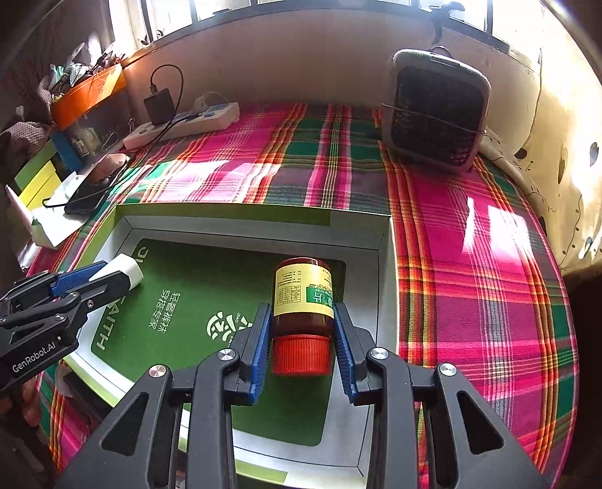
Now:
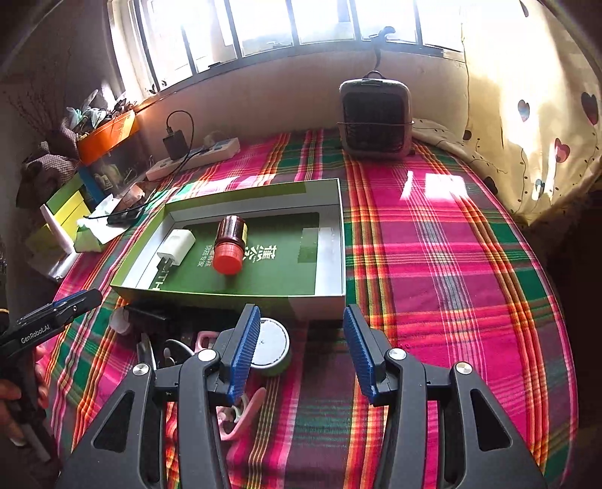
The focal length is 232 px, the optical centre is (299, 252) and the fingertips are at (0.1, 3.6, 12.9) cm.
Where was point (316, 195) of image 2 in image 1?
[344, 232]
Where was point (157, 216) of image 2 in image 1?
[109, 219]
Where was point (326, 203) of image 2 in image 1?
[357, 245]
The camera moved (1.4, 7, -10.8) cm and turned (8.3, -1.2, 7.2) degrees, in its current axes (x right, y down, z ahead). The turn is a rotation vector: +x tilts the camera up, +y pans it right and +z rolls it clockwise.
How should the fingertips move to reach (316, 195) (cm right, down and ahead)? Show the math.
In image 1: (344, 232)
Lens distortion: small
With the camera's turn undone = (344, 232) rotated by (-8.3, 1.2, -7.2) degrees = (348, 260)
Shift in y = 260 - 195 = 65 px
Pixels from centre = 260 - 252 = 8 px
Depth = (focal length * move down - pixels from centre * move ahead) / shift = (232 * 7 - 8 * (-10.8)) / 65 = (1624 - (-86.4)) / 65 = 1710.4 / 65 = 26.3 cm
Right of the camera ≈ 2.0 cm
Down from the camera ≈ -6.6 cm
Offset = (right, down, depth) - fingertips = (2.0, -6.6, 26.3) - (0.1, 3.6, 12.9) = (1.9, -10.2, 13.4) cm
If I closed now, would that point be between the fingertips? no
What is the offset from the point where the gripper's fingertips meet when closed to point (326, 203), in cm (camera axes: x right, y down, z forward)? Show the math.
In image 1: (357, 245)
Lens distortion: small
With the camera's turn undone = (357, 245) rotated by (-8.3, 1.2, -7.2) degrees = (363, 271)
Shift in y = 271 - 203 = 68 px
Pixels from centre = 271 - 252 = 19 px
Depth = (focal length * move down - pixels from centre * move ahead) / shift = (232 * 7 - 19 * (-10.8)) / 68 = (1624 - (-205.2)) / 68 = 1829.2 / 68 = 26.9 cm
Right of the camera = (x - centre x) * depth / focal length = (326 - 299) * 26.9 / 232 = 3.1 cm
Down from the camera = (y - centre y) * depth / focal length = (203 - 252) * 26.9 / 232 = -5.7 cm
Offset = (right, down, depth) - fingertips = (3.1, -5.7, 26.9) - (0.1, 3.6, 12.9) = (3.0, -9.3, 14.0) cm
If I closed now, would that point be between the fingertips? no
